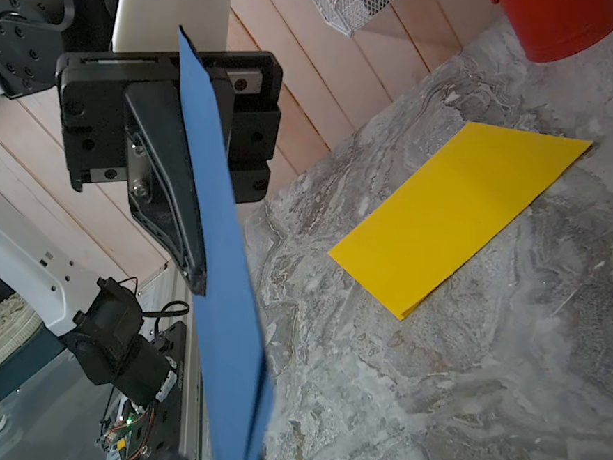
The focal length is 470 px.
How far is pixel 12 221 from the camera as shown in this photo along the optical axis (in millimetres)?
419

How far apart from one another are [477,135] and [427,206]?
107mm

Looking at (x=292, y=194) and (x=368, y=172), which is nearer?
(x=368, y=172)

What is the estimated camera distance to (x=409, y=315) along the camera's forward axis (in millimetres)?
443

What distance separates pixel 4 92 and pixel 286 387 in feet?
1.132

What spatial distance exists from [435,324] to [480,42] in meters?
0.471

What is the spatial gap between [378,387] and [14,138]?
680mm

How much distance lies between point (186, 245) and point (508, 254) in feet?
1.113

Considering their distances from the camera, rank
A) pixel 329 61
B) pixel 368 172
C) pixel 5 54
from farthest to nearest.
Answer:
pixel 329 61
pixel 368 172
pixel 5 54

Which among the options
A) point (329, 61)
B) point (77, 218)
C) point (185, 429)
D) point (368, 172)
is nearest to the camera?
point (185, 429)

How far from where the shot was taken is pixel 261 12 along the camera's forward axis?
68.3 centimetres

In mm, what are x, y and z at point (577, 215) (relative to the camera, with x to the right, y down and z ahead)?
(209, -12, 421)

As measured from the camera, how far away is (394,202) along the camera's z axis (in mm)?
576

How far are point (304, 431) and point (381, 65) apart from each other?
1.744 feet

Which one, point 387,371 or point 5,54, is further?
point 387,371

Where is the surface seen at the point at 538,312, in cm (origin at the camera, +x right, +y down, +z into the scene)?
(16.1, 5.5, 37.8)

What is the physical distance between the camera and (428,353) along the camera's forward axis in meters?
0.405

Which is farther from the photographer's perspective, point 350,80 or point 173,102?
point 350,80

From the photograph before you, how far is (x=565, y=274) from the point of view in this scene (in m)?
0.388

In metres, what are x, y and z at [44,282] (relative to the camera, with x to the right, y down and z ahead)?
(-0.266, 0.050, 0.433)

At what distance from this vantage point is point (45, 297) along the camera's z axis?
17.19 inches

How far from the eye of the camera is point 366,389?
1.351ft

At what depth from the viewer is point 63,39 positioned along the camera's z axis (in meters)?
0.246
